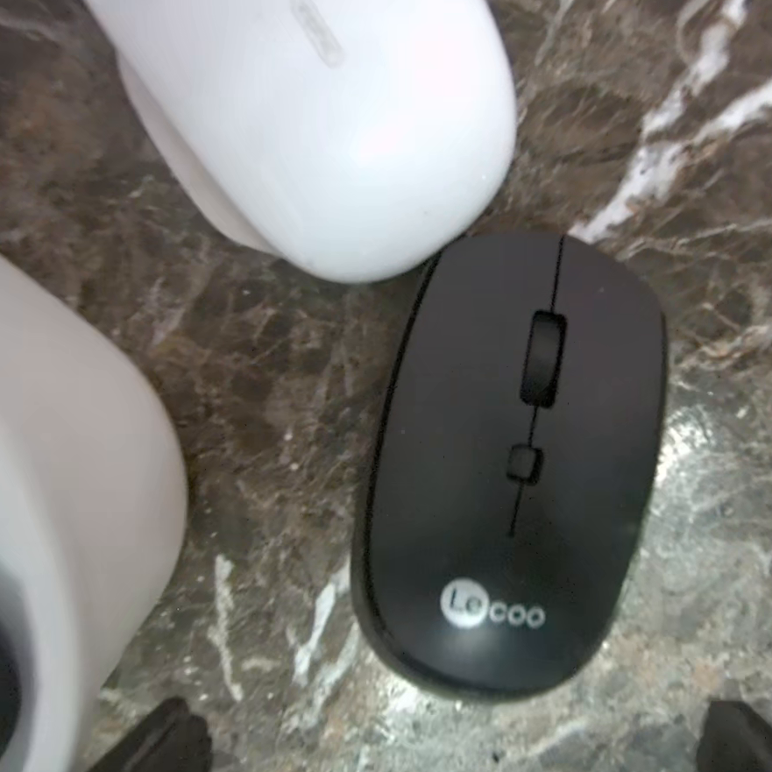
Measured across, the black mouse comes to 53 millimetres.
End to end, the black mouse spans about 87 millimetres.
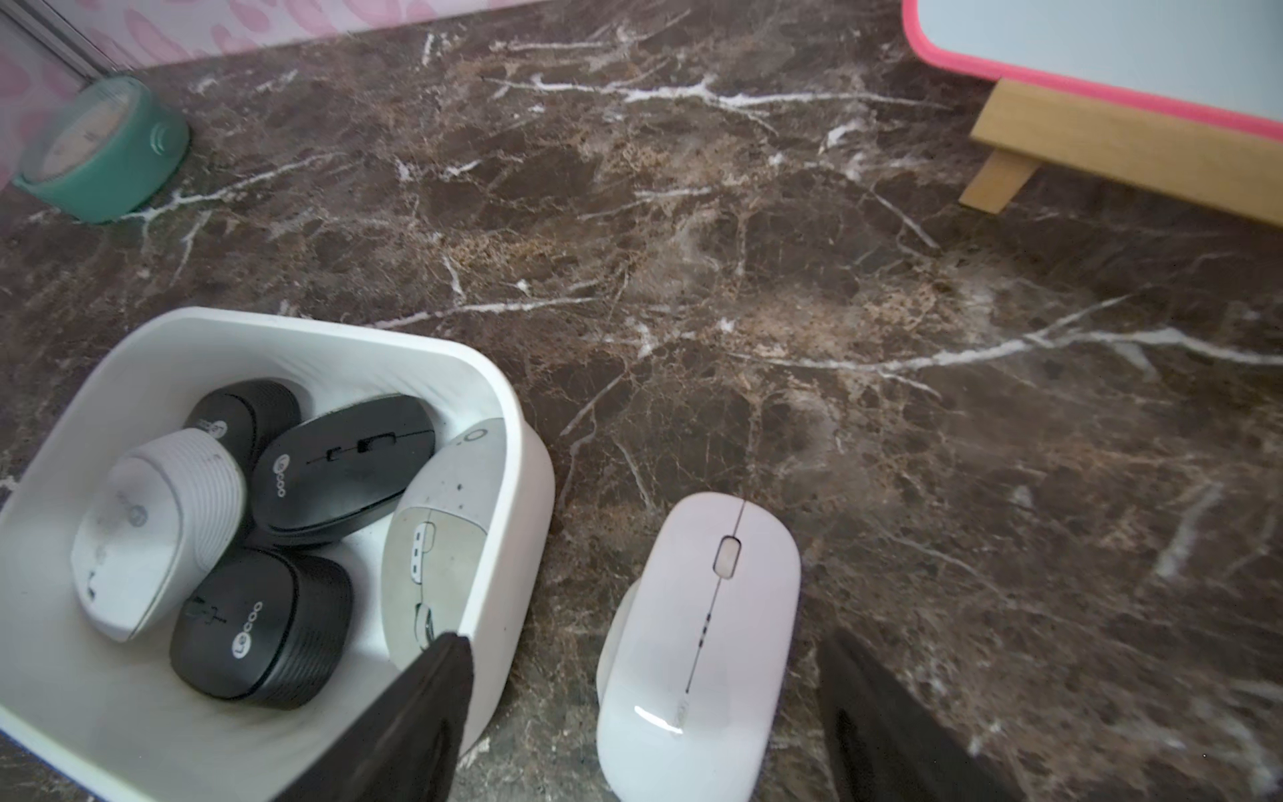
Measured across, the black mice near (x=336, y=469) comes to 57 millimetres.
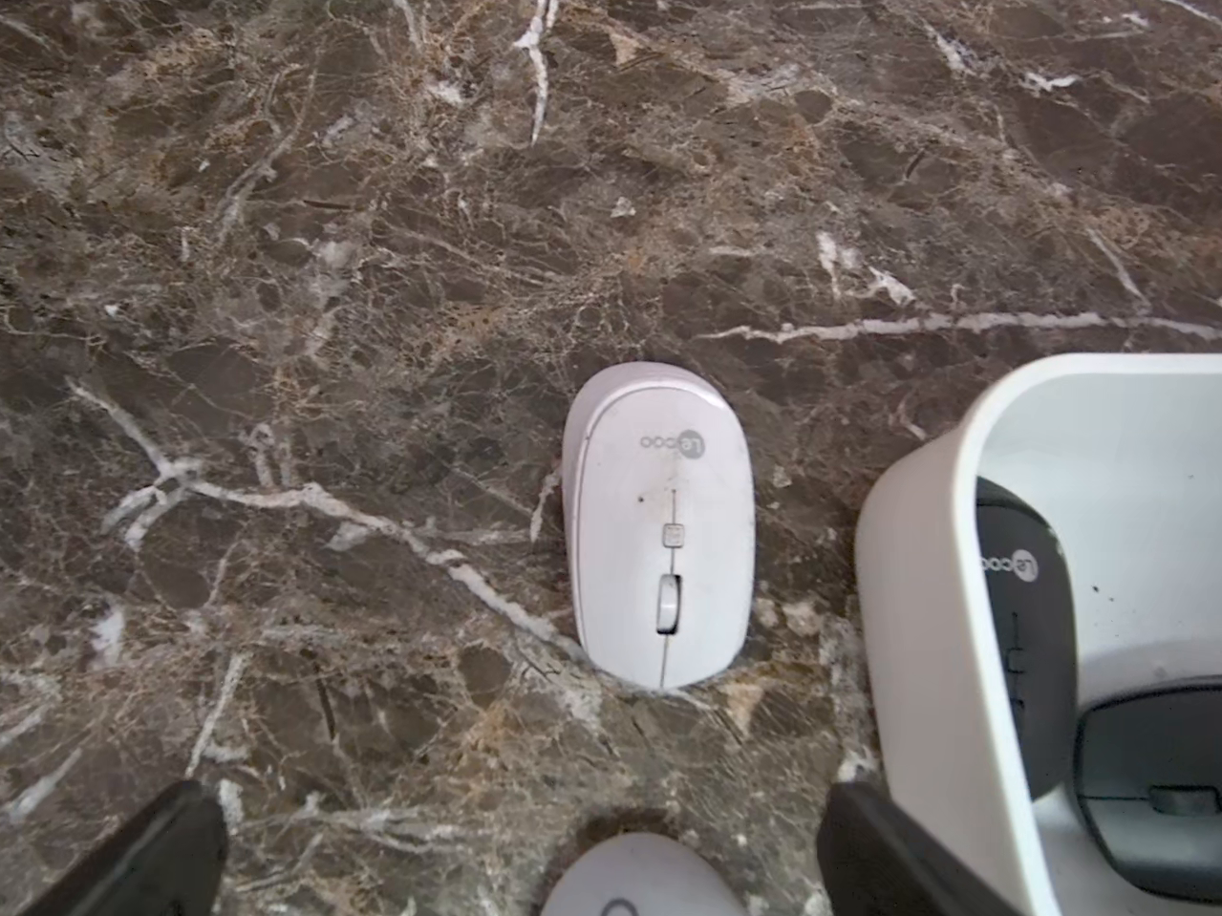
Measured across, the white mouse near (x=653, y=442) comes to 58 millimetres.
